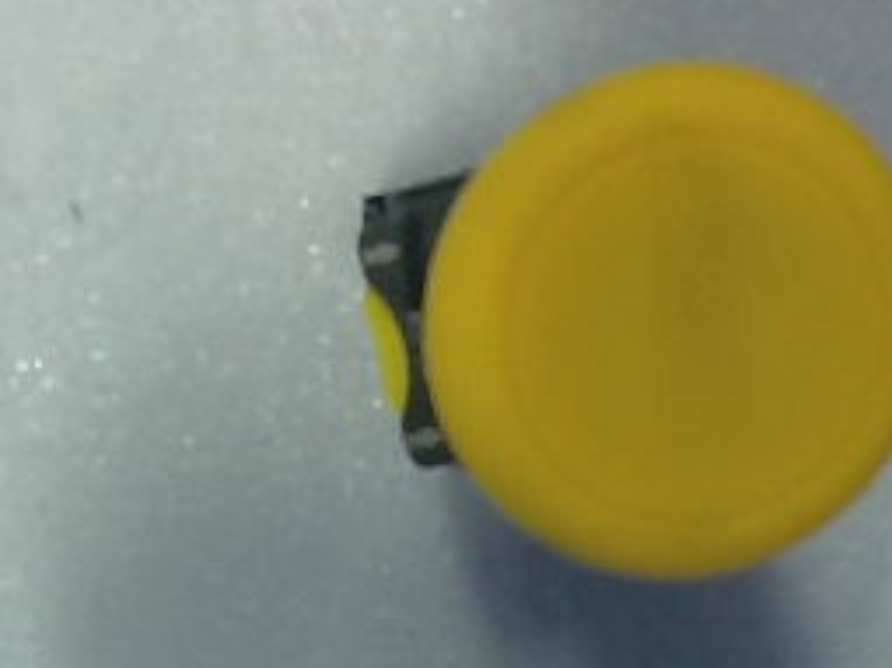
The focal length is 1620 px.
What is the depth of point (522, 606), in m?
0.204
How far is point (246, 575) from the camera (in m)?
0.202
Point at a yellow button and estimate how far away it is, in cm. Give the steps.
Location: (683, 309)
Opposite edges: (477, 482), (882, 158)
Size in the image = sqrt((882 - 477)^2 + (482 - 158)^2) = 519 px
Real size: about 3.8 cm
Depth = focal length * real size / size in the image = 1620 * 3.8 / 519 = 11.9 cm
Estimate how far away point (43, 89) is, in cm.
19.1
